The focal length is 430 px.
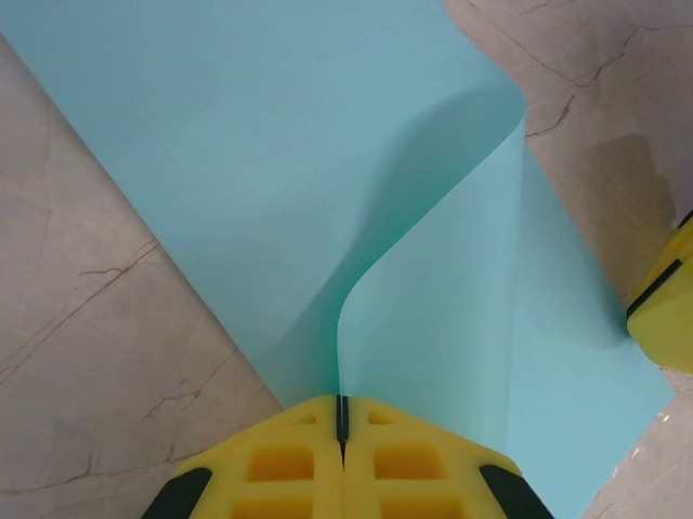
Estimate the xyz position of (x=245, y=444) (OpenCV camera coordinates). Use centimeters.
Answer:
(-1.5, 3.0, 6.8)

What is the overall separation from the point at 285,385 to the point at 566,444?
82mm

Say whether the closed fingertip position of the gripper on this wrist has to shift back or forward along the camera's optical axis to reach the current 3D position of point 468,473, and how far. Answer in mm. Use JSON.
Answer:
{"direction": "back", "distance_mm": 33}

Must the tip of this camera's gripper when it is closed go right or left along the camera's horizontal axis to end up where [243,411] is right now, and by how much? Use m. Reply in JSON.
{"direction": "left", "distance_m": 0.022}

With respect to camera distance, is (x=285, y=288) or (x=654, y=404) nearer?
(x=285, y=288)

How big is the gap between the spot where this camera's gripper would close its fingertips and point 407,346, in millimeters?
24

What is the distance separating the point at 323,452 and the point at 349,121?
7.4 cm

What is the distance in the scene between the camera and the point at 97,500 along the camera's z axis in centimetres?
8.2

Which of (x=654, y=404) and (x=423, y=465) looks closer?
(x=423, y=465)

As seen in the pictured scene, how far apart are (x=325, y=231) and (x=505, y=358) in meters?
0.058

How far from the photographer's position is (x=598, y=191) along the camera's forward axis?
12.7cm

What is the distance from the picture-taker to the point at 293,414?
79 mm

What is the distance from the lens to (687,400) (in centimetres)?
13.3

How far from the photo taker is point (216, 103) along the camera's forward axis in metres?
0.093

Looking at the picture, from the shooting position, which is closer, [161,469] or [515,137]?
[161,469]

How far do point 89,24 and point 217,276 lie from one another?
0.190ft

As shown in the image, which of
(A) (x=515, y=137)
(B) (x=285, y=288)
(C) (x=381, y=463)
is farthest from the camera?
(A) (x=515, y=137)

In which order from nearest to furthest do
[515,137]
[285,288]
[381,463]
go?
[381,463] < [285,288] < [515,137]

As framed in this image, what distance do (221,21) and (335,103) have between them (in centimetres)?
3.1

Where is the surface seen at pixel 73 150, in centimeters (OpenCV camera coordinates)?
(-5.3, -2.2, 8.4)

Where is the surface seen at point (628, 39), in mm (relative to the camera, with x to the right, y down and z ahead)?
(93, -71, 136)

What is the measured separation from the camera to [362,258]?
0.333 feet

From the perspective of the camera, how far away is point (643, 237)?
0.132 meters

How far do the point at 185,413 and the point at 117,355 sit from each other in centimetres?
1.8

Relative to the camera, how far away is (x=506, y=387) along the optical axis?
0.365 feet

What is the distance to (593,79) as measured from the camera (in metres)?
0.130

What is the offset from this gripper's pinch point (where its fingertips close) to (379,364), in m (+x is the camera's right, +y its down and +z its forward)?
(0.009, -0.011, 0.008)
